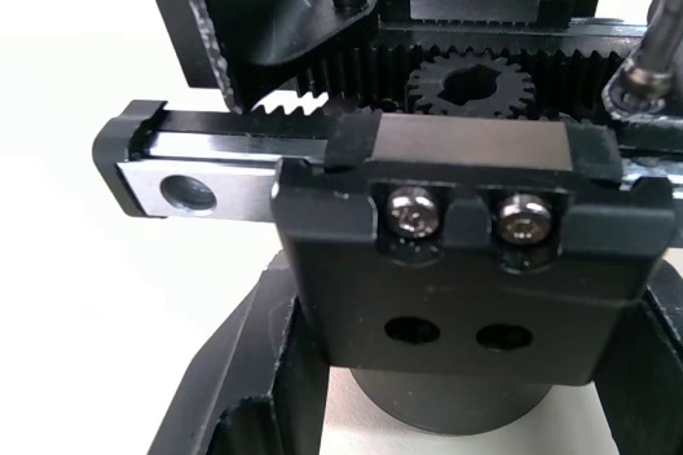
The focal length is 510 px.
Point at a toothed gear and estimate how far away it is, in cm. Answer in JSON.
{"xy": [470, 85], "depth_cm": 7.0}
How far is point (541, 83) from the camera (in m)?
0.073
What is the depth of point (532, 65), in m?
0.071
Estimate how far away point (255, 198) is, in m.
0.061
